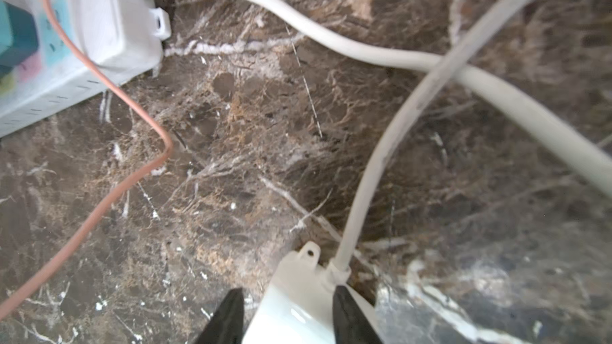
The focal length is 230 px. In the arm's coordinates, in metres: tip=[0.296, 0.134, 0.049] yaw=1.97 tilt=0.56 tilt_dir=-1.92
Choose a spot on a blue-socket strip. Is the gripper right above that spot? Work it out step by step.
Blue-socket strip: pixel (294, 313)
Where the gripper would land: (312, 259)
Error right in the image ≈ 0.001 m
Error up in the image ≈ -0.009 m
Image right, in the arm's axes = (cos(yaw), sin(yaw)) = (cos(1.97), sin(1.97)) = (-0.389, 0.921)
Image up, in the arm's axes = (-sin(yaw), cos(yaw)) = (-0.921, -0.389)
Move = error right × image right + error up × image up = 0.001 × (-0.389, 0.921) + (-0.009) × (-0.921, -0.389) = (0.008, 0.004) m
Target = tip + move = (0.296, 0.134) + (0.008, 0.004) = (0.304, 0.138) m
Distance to move = √(0.008² + 0.004²) = 0.009 m
Lined up (within 0.02 m)? 0.009 < 0.02, so yes
